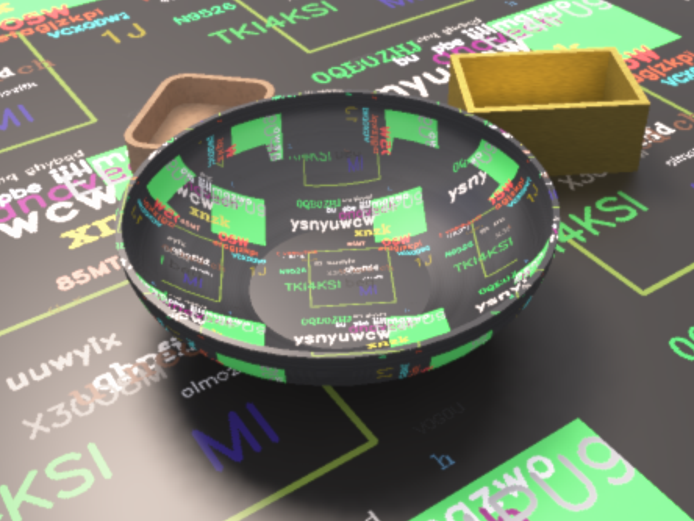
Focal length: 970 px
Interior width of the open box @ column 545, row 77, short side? ~48 millimeters
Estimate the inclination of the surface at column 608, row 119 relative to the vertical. ~0°
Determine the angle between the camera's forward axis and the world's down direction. ~50°
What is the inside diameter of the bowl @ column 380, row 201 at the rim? ~159 millimeters
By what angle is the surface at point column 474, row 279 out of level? ~29°
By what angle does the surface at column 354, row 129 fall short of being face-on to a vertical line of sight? ~58°
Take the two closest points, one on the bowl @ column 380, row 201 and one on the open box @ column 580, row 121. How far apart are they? ~13 millimeters
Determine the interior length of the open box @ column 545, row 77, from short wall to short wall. ~75 millimeters
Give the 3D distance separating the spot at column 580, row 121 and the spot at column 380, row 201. ~98 millimeters
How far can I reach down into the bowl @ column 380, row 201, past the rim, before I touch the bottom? ~42 millimeters
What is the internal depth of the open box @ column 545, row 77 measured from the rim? ~33 millimeters
